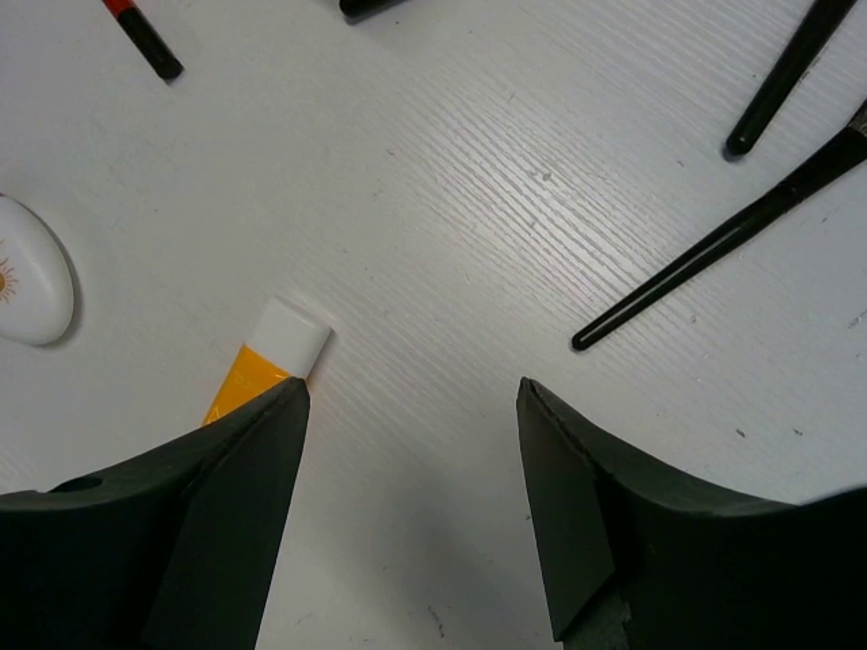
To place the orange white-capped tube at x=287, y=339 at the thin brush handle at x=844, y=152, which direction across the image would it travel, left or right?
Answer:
right
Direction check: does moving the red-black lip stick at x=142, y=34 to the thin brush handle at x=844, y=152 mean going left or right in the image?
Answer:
right
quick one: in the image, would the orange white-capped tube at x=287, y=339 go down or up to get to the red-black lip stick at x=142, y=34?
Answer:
up
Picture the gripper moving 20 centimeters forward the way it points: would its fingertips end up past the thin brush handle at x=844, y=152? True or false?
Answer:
True.
